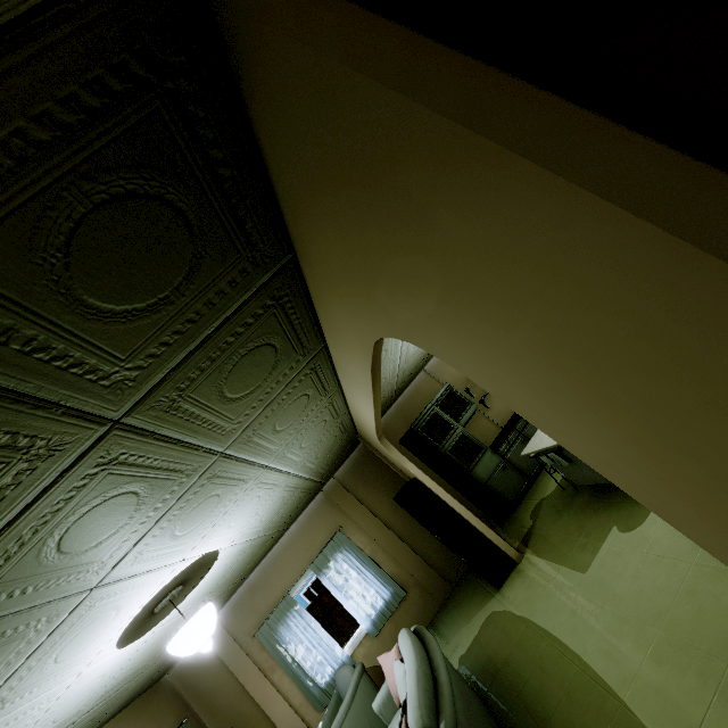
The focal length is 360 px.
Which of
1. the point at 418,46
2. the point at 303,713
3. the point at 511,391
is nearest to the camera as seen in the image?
the point at 418,46

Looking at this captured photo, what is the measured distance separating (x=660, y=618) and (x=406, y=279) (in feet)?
9.53

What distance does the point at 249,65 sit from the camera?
34.9 inches

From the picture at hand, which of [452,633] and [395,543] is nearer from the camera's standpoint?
[452,633]

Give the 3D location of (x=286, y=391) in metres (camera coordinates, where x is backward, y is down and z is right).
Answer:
(-2.55, 0.20, -0.55)

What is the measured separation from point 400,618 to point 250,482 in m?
4.65

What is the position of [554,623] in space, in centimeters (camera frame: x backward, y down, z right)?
(-326, 233, 171)

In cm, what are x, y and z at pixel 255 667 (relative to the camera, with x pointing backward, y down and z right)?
(-595, 495, -177)

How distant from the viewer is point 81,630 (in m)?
2.33

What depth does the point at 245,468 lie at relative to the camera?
2852 millimetres

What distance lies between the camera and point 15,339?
0.93 m

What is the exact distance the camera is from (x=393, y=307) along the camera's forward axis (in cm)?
138

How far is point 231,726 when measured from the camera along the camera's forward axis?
5723 mm

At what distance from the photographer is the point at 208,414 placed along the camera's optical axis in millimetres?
1916

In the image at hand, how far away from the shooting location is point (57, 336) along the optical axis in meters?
1.01

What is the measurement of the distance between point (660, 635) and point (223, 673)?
21.3 feet

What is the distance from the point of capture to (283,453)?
135 inches

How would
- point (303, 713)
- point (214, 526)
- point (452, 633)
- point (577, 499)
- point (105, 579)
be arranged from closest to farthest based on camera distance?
point (105, 579) → point (214, 526) → point (577, 499) → point (452, 633) → point (303, 713)

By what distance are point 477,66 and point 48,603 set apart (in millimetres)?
2721

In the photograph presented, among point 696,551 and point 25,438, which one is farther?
point 696,551

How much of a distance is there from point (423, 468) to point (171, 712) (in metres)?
5.39

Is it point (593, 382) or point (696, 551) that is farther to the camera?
point (696, 551)

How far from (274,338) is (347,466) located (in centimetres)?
548
